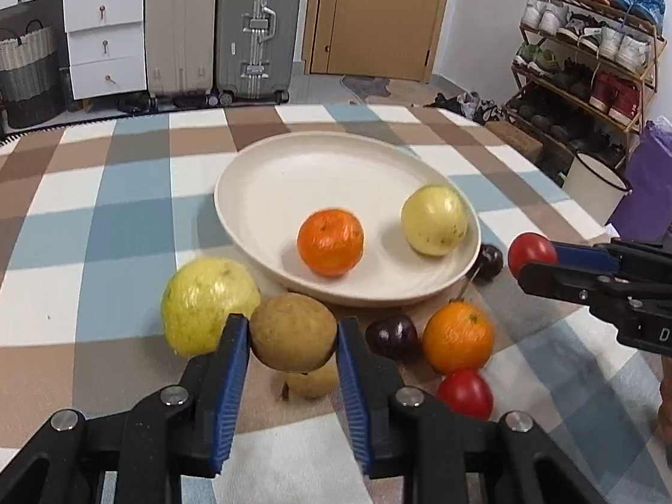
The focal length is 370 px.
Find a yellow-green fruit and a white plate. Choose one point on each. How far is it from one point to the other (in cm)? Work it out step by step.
Yellow-green fruit: at (207, 289), depth ≈ 16.0 cm
White plate: at (283, 179), depth ≈ 31.2 cm
Offset across the image ≈ 7.7 cm
Depth offset = 31.2 − 16.0 = 15.2 cm
Straight-line distance = √(offset across the image² + depth offset²) = √(7.7² + 15.2²) = 17.0 cm
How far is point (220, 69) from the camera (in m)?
1.477
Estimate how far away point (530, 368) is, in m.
0.188
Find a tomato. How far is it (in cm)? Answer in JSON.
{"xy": [466, 392], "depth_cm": 14.8}
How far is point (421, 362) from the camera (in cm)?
19.1
